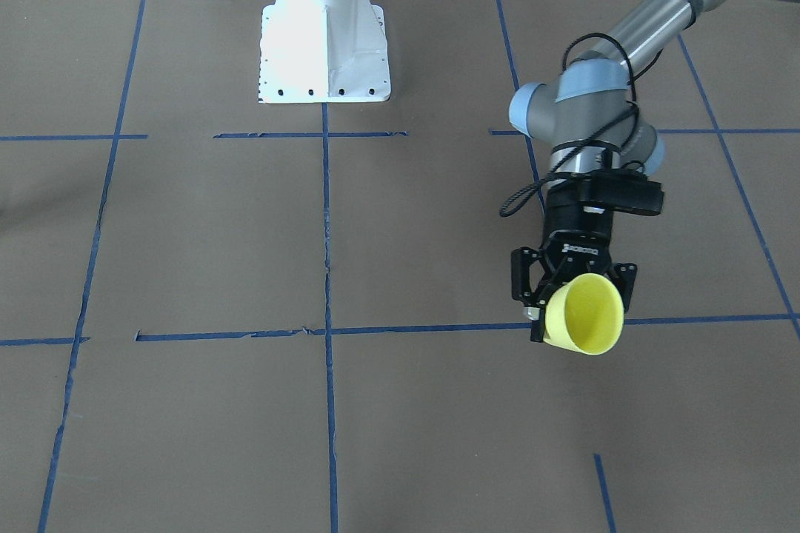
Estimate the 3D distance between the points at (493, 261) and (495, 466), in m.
0.339
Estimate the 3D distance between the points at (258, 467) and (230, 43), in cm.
84.6
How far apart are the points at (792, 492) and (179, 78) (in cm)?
127.1
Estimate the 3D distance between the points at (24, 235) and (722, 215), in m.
1.261
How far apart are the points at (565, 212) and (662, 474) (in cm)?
47.5
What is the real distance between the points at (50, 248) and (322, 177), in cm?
48.7
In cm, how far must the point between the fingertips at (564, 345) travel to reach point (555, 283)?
7.2
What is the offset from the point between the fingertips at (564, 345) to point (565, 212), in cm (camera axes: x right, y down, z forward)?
-0.4, -14.9, -1.1
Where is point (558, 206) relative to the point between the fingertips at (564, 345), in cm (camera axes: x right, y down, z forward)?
-0.8, -15.6, -0.4
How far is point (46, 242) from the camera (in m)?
0.881
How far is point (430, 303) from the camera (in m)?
0.860
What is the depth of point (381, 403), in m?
0.789
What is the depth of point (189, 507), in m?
0.723
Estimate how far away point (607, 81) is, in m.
0.576
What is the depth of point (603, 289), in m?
0.551
